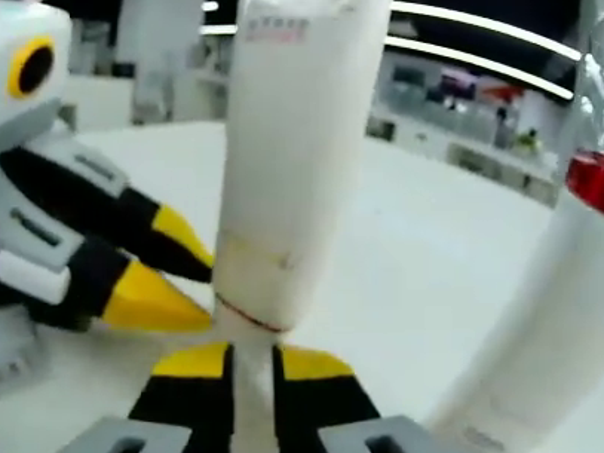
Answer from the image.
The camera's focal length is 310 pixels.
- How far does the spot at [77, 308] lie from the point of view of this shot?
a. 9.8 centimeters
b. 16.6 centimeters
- a
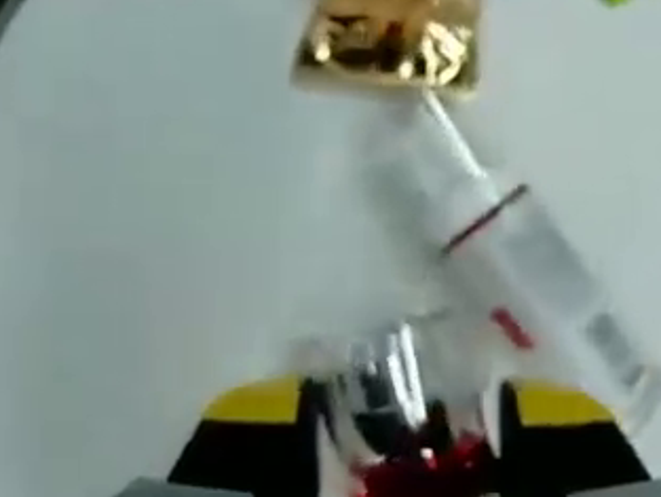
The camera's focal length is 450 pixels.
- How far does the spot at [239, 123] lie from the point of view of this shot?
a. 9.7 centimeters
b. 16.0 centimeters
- b
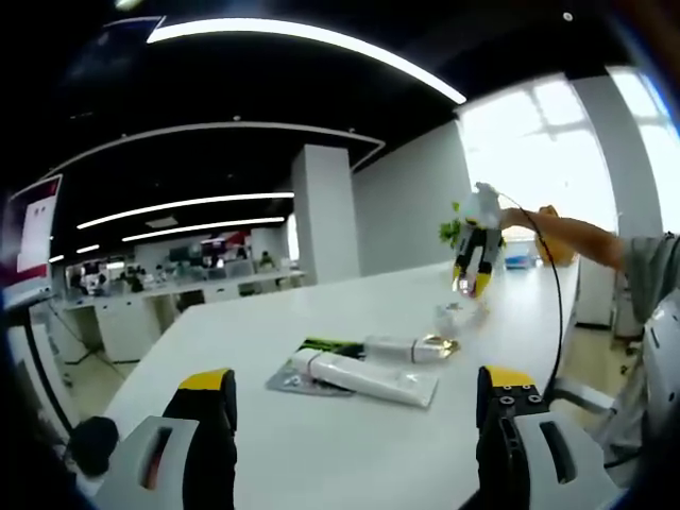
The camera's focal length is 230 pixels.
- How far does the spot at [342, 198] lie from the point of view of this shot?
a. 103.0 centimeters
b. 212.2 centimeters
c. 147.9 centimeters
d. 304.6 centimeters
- d
